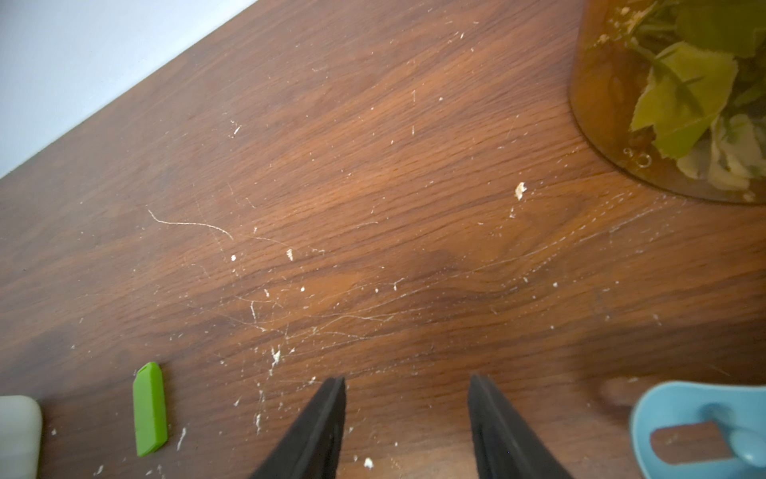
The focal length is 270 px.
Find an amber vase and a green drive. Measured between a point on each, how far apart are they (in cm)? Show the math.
Amber vase: at (663, 104), depth ≈ 11.7 cm
Green drive: at (150, 408), depth ≈ 19.8 cm
Offset across the image ≈ 34.2 cm
Depth offset = 19.8 - 11.7 = 8.1 cm
Straight-line distance = sqrt(offset across the image^2 + depth offset^2) = sqrt(34.2^2 + 8.1^2) = 35.1 cm
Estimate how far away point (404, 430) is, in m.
0.143
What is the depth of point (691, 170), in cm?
12.4
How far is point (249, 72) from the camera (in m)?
0.318
